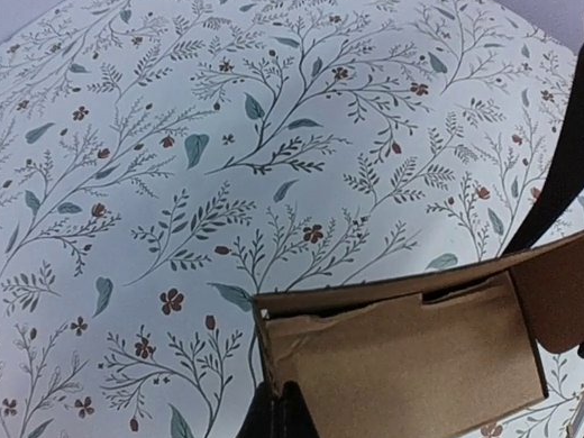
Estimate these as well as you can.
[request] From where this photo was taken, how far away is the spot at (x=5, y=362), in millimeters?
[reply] About 205 millimeters.
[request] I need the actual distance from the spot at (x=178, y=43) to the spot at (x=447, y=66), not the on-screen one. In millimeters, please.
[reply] 275 millimeters or so.
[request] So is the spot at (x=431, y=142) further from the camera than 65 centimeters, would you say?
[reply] No
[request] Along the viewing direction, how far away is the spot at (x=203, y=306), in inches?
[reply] Approximately 9.3 inches.
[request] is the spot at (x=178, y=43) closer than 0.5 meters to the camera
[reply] Yes
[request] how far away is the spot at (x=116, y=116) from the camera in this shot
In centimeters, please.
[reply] The camera is 30.2 centimeters from the spot at (x=116, y=116).
